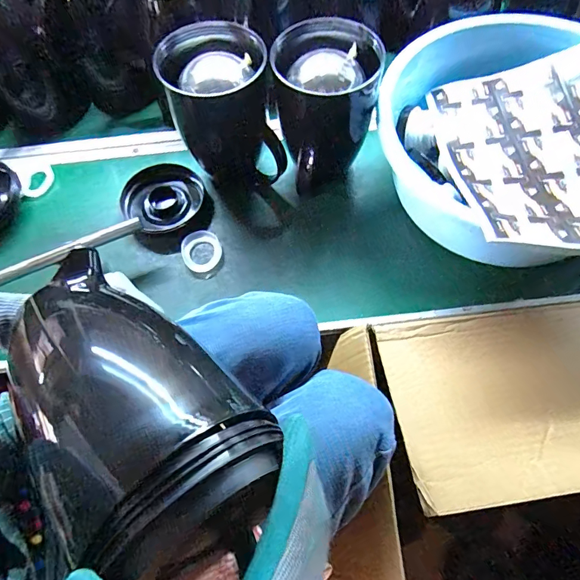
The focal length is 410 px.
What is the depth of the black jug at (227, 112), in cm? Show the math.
Opposite edges: (201, 21), (231, 181)
Real size ~ 21.8 cm
Apparent size = sqrt((231 - 201)**2 + (181 - 21)**2) = 163 px
Distance from the camera = focal length * real size / apparent size = 410 * 21.8 / 163 = 54.8 cm
